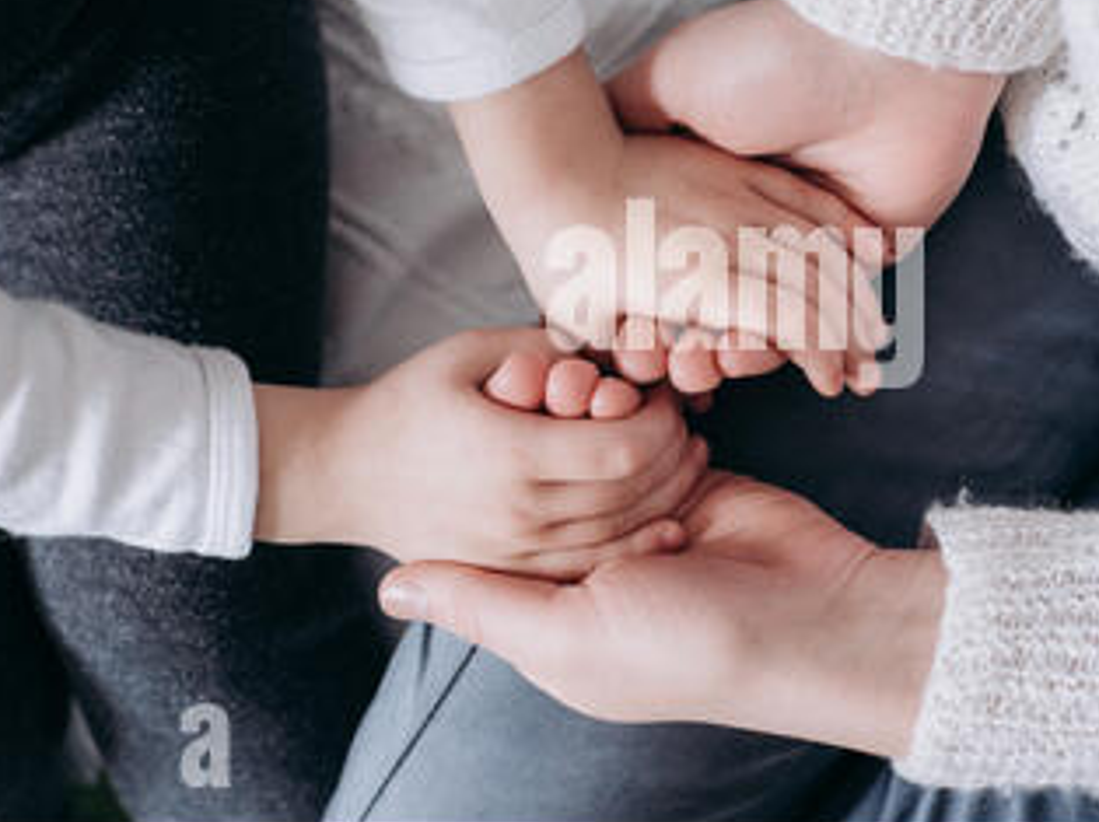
What is the depth value of pixel 988,344? Round it.
=> roughly 25 in
What is the depth value of the white sleeve cuff @ 229,456? Round it.
=> roughly 23 in
Estimate how far from the lens pixel 411,414 is. Round it.
=> roughly 24 in
Tell me how far into the scene pixel 124,71 sits, measured from the camera. Round it.
=> roughly 24 in
Range to pixel 435,183? Round it.
=> roughly 27 in
Give me the direct distance from pixel 435,183 to the white sleeve cuff @ 229,456. Round it.
=> roughly 5 in
